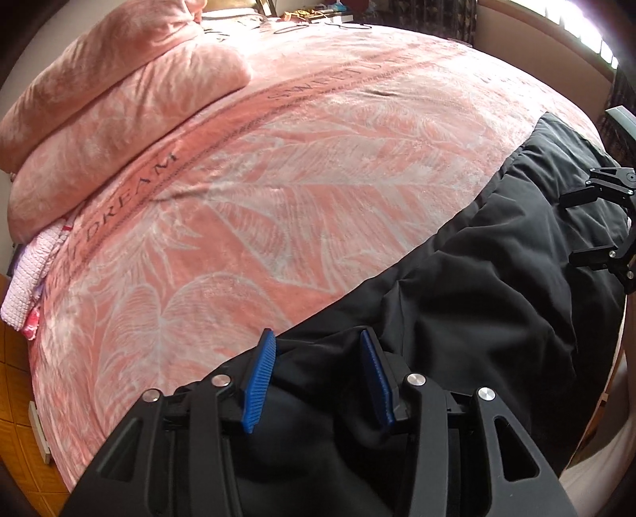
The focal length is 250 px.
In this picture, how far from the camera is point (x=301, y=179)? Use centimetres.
22.1 centimetres
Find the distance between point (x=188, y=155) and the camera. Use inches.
11.1 inches
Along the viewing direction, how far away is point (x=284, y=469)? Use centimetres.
10.1 centimetres
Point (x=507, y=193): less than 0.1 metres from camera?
No
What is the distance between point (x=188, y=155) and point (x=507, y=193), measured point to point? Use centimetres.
38.1 centimetres
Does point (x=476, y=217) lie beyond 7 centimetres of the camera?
Yes
